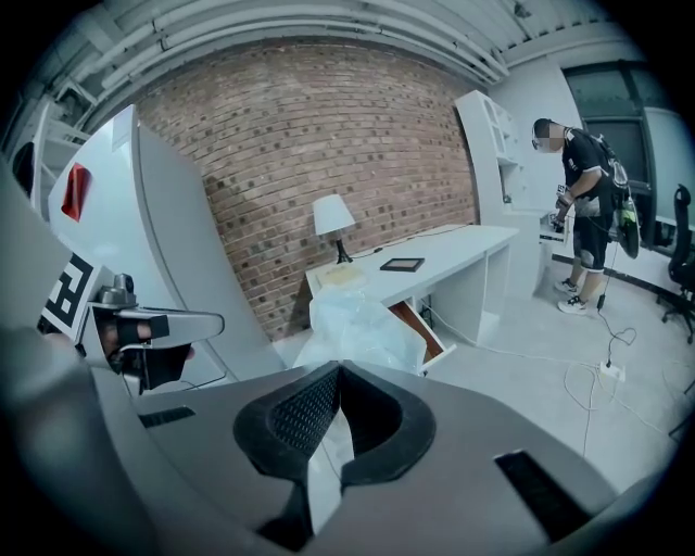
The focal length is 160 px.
Question: Give me the depth of the spot at pixel (235, 374).
Answer: 43 centimetres

Question: quick check: the white desk located at (463, 253) or the spot at pixel (300, 313) closer to cam?
Answer: The white desk located at (463, 253)

Question: In terms of distance from the camera, by what margin does the spot at pixel (436, 175) exceed the spot at pixel (475, 337)?
Answer: 21 centimetres

Question: Please estimate how far the white desk located at (463, 253) lies from the spot at pixel (210, 202).
Answer: 127 centimetres

Question: Depth to the spot at pixel (454, 254), please.
Answer: 62 centimetres

Question: Need depth of the spot at pixel (210, 202) from the camera.
Answer: 70 centimetres

